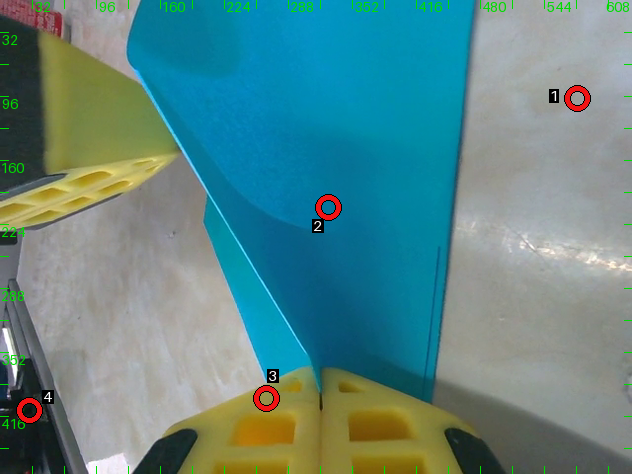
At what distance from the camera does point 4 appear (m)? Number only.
0.347
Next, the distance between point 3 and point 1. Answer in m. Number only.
0.081
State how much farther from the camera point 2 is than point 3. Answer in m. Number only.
0.021
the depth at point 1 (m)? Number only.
0.071
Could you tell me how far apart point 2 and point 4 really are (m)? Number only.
0.397
